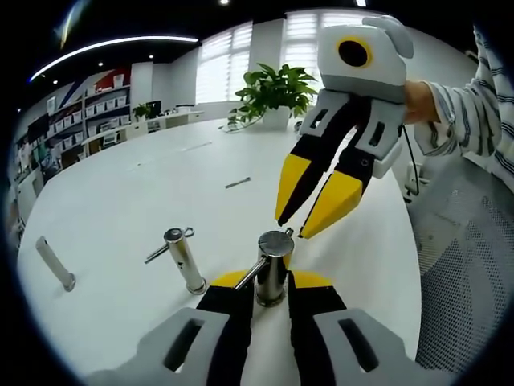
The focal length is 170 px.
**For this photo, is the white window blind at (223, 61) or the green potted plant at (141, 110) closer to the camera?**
The green potted plant.

